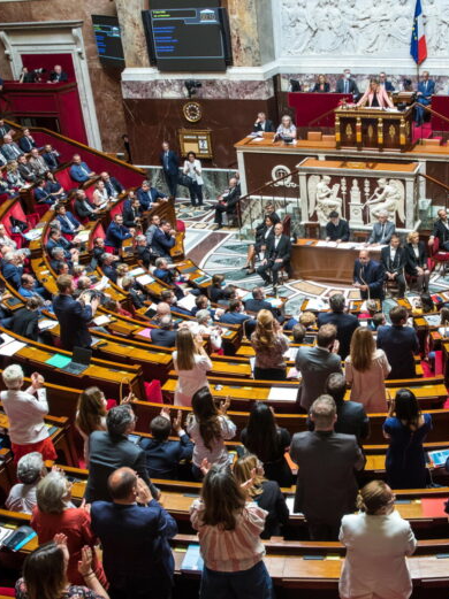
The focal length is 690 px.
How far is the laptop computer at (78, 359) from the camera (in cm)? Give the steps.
Endpoints: (87, 347), (70, 374)
Physical size ≈ 30.5 cm
Size in the image = √((87 − 70)² + (374 − 347)²) = 32 px
Distance from the camera = focal length × physical size / size in the image = 690 × 30.5 / 32 = 657.7 cm
